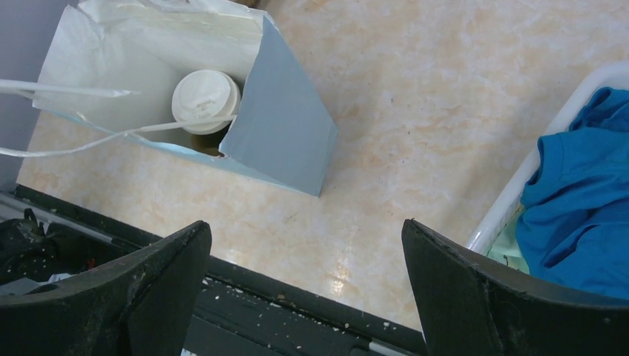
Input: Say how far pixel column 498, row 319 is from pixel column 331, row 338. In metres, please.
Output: 0.416 metres
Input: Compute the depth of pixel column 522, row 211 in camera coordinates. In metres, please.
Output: 0.347 metres
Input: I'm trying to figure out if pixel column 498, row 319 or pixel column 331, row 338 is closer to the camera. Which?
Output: Pixel column 498, row 319
